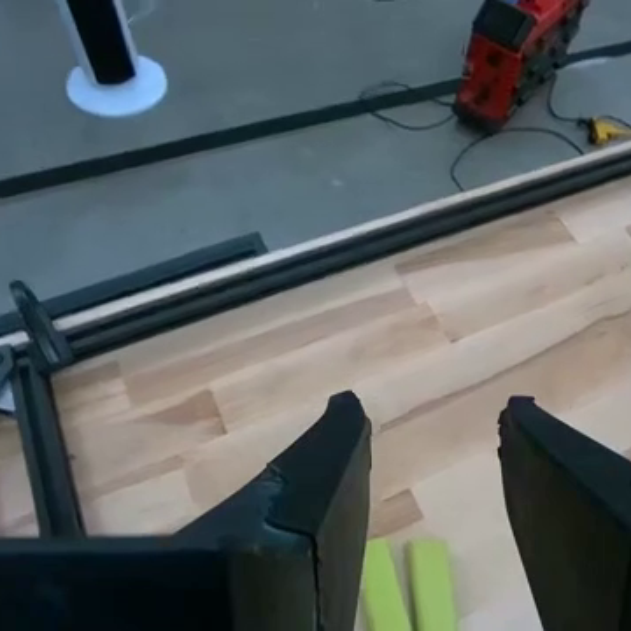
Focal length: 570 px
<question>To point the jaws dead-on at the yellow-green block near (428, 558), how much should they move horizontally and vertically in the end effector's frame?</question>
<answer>Right: 17 mm / down: 211 mm</answer>
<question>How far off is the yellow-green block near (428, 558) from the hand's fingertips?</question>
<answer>Roughly 287 mm</answer>
